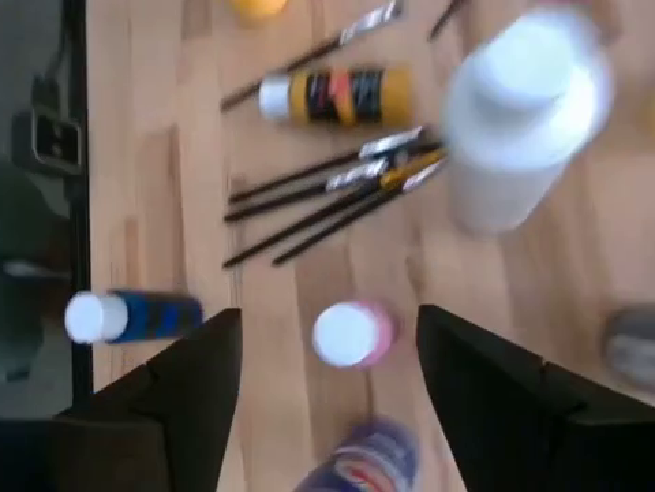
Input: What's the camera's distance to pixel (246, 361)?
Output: Along the camera's viewing axis, pixel (246, 361) is 0.310 metres out.
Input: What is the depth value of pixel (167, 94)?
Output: Along the camera's viewing axis, pixel (167, 94) is 0.365 metres out.
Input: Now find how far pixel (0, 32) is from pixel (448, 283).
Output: As the crow flies, pixel (448, 283) to pixel (0, 32) is 1.911 metres.
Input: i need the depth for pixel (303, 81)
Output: From the lens, pixel (303, 81) is about 0.298 metres away.
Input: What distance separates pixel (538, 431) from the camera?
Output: Relative to the camera, pixel (538, 431) sits at a depth of 0.064 metres.
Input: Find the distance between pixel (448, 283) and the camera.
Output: The depth of pixel (448, 283) is 0.281 metres.
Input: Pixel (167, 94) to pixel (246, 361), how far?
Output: Going straight from pixel (167, 94) to pixel (246, 361) covers 0.230 metres.
